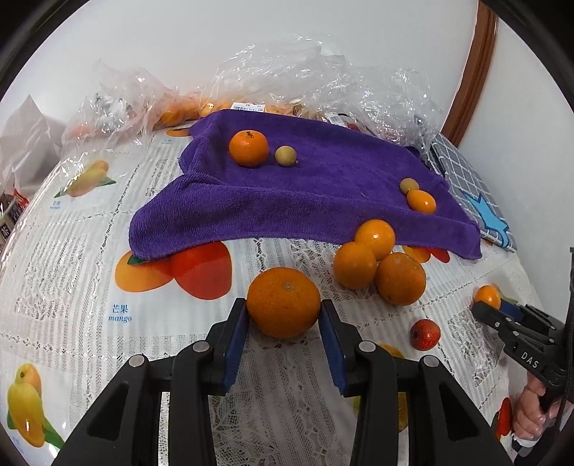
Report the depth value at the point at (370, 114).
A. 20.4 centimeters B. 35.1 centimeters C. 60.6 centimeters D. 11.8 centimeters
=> B
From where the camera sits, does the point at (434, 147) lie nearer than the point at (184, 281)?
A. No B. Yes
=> A
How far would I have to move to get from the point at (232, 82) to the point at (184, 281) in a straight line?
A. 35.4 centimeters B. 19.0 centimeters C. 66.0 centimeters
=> A
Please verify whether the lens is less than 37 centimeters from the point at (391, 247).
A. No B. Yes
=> B
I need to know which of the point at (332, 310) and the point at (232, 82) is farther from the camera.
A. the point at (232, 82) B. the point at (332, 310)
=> A
